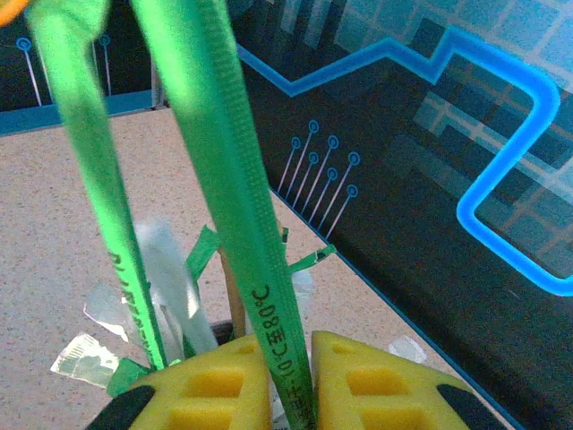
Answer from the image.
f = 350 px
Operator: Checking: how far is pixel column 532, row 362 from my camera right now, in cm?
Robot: 36.4 centimetres
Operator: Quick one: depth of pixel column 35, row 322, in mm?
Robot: 330 millimetres
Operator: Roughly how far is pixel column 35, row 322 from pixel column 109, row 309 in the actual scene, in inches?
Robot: 9.9 inches
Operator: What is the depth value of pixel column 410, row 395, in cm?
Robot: 6.1 centimetres
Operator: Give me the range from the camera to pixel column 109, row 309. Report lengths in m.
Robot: 0.149 metres
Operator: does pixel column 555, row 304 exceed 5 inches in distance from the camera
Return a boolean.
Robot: true
